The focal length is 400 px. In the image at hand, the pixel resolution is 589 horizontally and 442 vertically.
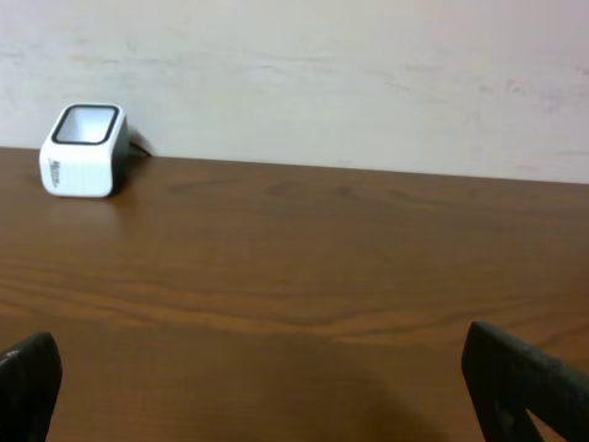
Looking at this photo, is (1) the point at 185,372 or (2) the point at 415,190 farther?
(2) the point at 415,190

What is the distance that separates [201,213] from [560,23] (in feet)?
1.64

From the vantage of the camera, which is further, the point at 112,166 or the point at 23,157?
the point at 23,157

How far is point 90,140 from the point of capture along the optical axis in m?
0.47

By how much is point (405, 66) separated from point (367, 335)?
1.238ft

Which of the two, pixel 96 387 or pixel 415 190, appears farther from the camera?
pixel 415 190

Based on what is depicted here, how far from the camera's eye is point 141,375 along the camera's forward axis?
10.75 inches

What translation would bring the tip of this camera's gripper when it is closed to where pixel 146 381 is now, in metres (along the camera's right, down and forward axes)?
(-0.093, 0.078, 0.174)

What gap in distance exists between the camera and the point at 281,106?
0.57 meters

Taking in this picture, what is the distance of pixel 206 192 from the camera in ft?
1.70

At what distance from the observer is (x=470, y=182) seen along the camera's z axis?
1.989 ft

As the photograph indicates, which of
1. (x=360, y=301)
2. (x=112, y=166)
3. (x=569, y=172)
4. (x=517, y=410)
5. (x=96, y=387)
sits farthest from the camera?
(x=569, y=172)

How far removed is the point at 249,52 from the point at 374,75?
171mm

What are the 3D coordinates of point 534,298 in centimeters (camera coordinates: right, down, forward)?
(21.9, 7.2, 38.8)

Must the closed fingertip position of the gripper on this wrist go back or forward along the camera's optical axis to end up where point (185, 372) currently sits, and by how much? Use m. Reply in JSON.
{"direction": "forward", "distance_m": 0.185}

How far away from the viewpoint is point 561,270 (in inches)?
16.99

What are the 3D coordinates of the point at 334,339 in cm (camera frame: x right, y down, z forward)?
(3.1, 9.4, 32.1)

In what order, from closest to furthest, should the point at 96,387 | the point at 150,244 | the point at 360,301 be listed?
the point at 96,387
the point at 360,301
the point at 150,244

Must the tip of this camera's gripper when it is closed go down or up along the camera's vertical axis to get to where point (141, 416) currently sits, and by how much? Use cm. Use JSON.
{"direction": "down", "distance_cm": 9.2}

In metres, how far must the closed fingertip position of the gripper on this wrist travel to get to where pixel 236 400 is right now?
0.19

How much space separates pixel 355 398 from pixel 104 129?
420 mm

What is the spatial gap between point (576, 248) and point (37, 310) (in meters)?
0.55

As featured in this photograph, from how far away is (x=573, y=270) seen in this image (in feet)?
1.42

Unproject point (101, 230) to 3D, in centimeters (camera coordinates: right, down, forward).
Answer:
(-21.4, 1.0, 42.2)

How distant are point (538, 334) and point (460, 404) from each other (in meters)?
0.11

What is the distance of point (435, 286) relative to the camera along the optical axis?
0.39 metres

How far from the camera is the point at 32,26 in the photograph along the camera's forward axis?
0.51 metres
